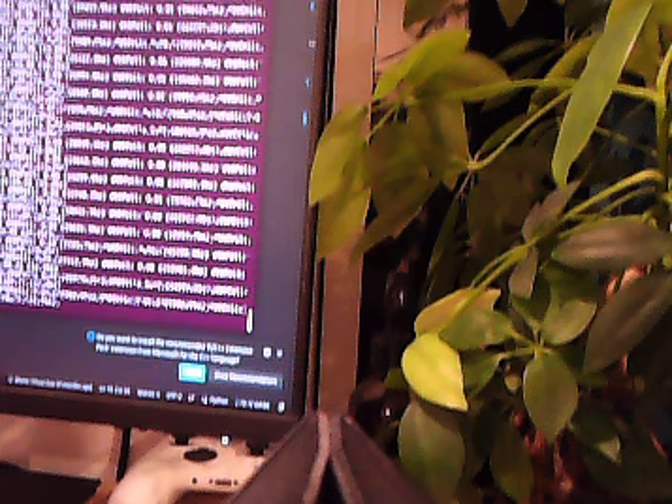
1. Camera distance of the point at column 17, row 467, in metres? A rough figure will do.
About 0.70m.
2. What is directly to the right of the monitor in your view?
A leafy green plant
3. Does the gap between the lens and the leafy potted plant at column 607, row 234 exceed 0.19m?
yes
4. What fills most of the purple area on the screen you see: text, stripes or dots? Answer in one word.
Text
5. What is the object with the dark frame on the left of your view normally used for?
Displaying computer output
